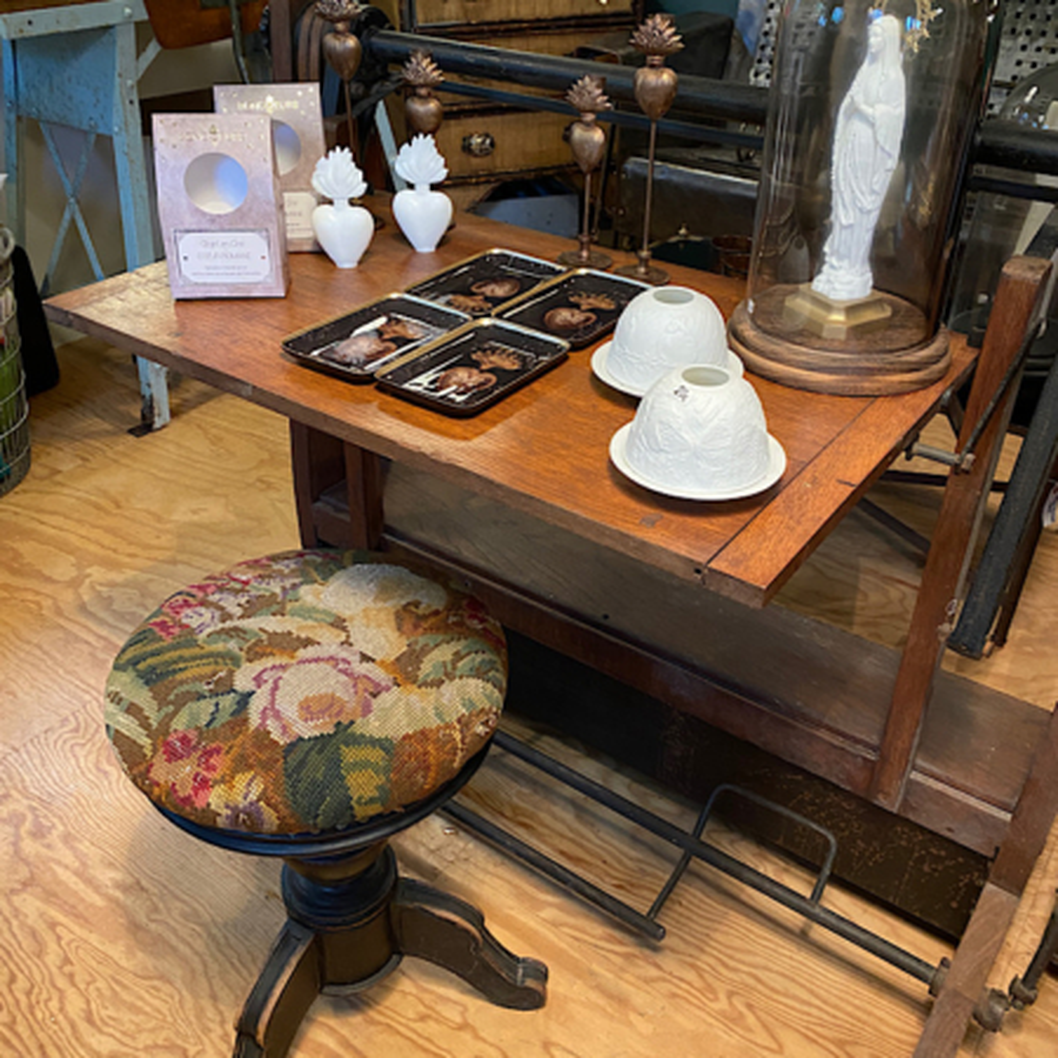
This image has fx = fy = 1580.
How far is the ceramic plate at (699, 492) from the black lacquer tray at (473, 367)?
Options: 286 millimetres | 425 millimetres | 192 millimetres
286 millimetres
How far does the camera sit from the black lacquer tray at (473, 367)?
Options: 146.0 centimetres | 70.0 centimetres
146.0 centimetres
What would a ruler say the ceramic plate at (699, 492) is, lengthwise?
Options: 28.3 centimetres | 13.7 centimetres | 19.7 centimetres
13.7 centimetres
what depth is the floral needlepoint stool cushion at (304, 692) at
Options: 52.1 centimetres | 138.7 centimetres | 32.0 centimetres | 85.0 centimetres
138.7 centimetres
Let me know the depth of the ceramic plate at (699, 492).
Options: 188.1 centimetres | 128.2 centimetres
128.2 centimetres
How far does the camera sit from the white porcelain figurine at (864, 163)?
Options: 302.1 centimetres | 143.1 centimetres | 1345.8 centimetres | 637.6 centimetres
143.1 centimetres
